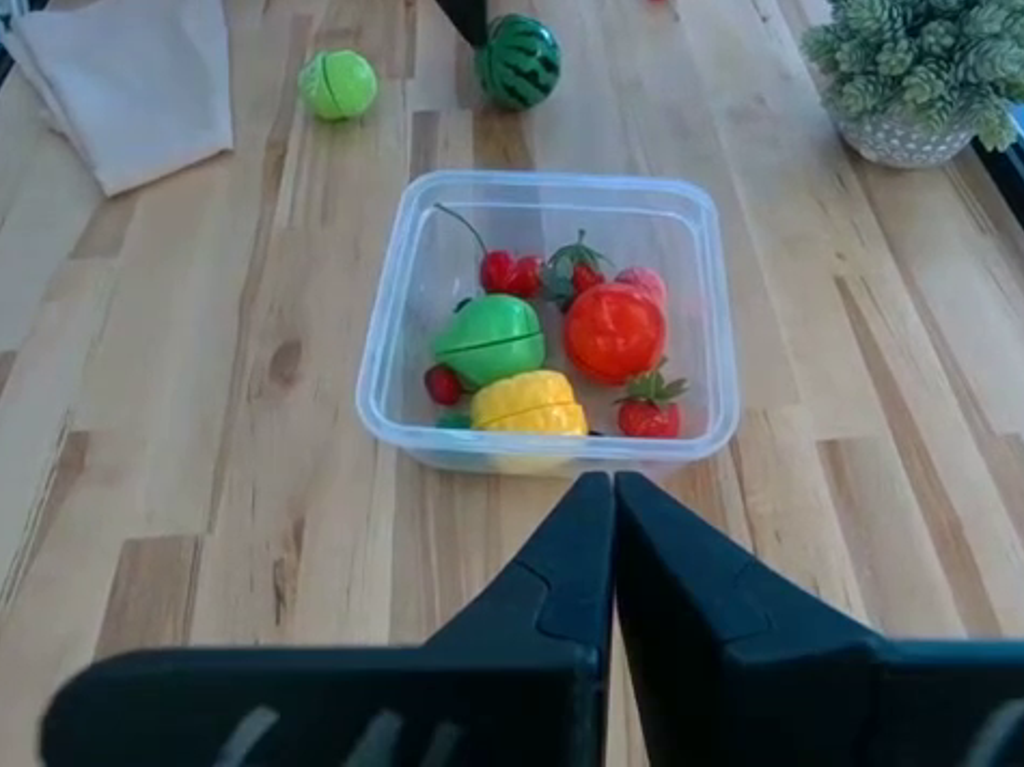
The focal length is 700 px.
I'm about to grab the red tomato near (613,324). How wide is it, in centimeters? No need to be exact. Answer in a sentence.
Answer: The red tomato near (613,324) is roughly 5 centimeters across.
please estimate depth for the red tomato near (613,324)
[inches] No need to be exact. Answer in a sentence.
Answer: The distance between the lens and the red tomato near (613,324) is 14 inches.
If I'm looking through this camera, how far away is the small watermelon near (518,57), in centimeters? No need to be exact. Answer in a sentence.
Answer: The small watermelon near (518,57) has a depth from the camera of 48 centimeters.
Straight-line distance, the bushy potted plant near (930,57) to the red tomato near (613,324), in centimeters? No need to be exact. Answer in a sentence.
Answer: The bushy potted plant near (930,57) and the red tomato near (613,324) sit about 25 centimeters from each other.
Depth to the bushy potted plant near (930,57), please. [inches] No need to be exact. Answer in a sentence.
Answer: In this image, the depth of the bushy potted plant near (930,57) is roughly 16 inches.
